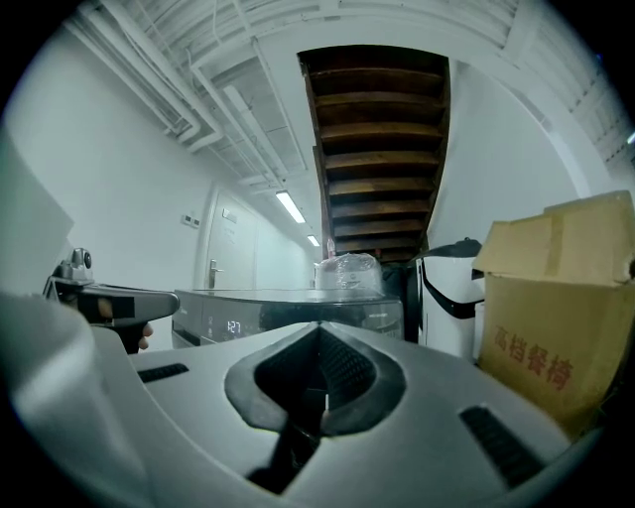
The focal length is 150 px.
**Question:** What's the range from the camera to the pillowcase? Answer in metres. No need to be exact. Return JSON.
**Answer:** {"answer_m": null}

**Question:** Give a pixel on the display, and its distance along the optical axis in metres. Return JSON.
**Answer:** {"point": [234, 326], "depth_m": 0.2}

